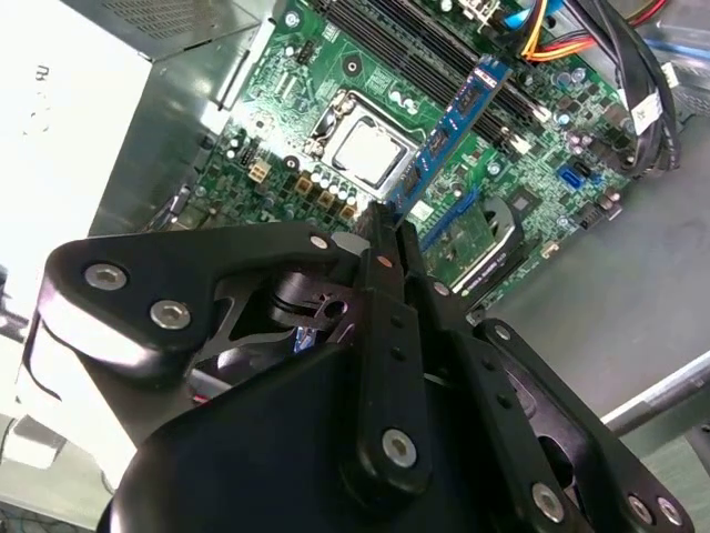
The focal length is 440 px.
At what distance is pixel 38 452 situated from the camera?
0.907 ft

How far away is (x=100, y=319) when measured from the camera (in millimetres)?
67

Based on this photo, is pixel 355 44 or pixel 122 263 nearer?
pixel 122 263

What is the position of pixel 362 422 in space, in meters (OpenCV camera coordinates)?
(0.001, 0.024, 0.066)

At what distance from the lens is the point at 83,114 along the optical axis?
0.15 metres

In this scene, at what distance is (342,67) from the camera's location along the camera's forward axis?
0.27 metres

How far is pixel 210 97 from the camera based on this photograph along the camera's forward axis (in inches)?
9.80

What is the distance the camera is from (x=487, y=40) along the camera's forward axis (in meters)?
0.25

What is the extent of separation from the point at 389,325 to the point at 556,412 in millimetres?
46

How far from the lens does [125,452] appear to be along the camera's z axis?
6.7cm

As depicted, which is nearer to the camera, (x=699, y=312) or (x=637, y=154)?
(x=699, y=312)

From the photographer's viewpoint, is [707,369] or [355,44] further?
[355,44]

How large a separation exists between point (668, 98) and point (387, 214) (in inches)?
6.37

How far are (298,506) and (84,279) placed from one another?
4.9cm

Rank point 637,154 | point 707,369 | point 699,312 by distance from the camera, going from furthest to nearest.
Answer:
point 637,154 → point 699,312 → point 707,369

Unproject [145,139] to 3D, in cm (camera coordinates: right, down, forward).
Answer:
(-8.4, -5.0, 17.6)

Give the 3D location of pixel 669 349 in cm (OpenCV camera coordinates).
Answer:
(15.6, 4.2, 21.4)

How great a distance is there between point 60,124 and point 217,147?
152 millimetres

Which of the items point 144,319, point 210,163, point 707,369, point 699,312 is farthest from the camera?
point 210,163

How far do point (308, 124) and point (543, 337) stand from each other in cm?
21.2

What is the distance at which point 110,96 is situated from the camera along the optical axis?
0.472 feet

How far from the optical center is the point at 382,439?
0.07 metres

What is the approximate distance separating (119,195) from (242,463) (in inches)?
6.35
